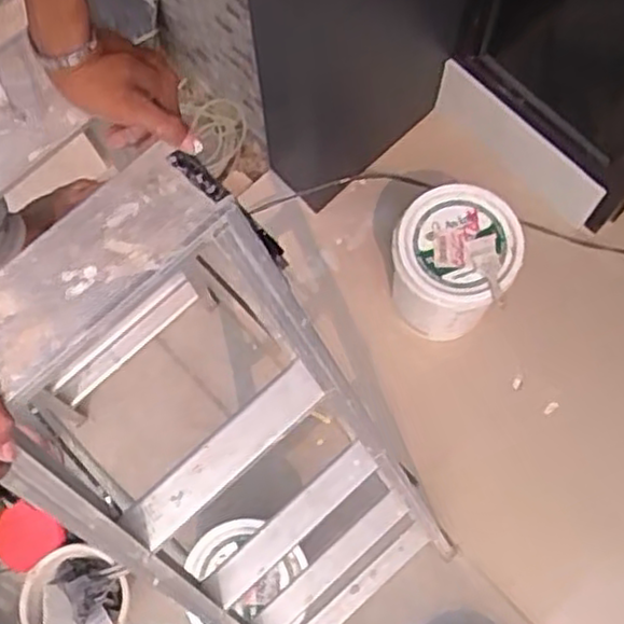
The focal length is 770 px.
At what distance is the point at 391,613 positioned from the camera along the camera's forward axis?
80.76 inches

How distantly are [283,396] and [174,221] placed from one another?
358mm

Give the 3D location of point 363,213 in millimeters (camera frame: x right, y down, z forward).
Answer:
(139, -262, 2126)

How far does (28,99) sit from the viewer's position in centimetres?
62.4

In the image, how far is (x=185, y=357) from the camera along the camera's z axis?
7.106ft

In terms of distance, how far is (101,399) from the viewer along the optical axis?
7.039 feet

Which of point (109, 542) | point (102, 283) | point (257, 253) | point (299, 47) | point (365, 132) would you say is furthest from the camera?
point (365, 132)

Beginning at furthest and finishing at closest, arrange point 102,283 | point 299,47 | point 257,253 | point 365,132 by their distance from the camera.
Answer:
point 365,132 > point 299,47 > point 257,253 > point 102,283

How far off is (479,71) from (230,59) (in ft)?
2.062

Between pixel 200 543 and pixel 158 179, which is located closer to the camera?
pixel 158 179

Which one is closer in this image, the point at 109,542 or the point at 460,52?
the point at 109,542

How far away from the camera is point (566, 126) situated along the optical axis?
75.76 inches

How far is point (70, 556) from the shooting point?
2018 mm

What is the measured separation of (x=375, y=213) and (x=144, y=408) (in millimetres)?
822

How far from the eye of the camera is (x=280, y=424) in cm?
87.9

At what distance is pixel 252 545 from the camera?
3.924 ft

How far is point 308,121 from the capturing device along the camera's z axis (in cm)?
180.7

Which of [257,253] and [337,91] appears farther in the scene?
[337,91]

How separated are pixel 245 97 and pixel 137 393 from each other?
0.849 m

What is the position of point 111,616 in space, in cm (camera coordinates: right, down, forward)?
(-50.7, 77.0, 187.8)

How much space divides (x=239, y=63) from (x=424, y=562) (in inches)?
55.23

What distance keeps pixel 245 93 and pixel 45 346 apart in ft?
5.397

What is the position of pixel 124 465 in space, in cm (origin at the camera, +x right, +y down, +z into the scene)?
(-51.2, 41.7, 206.4)
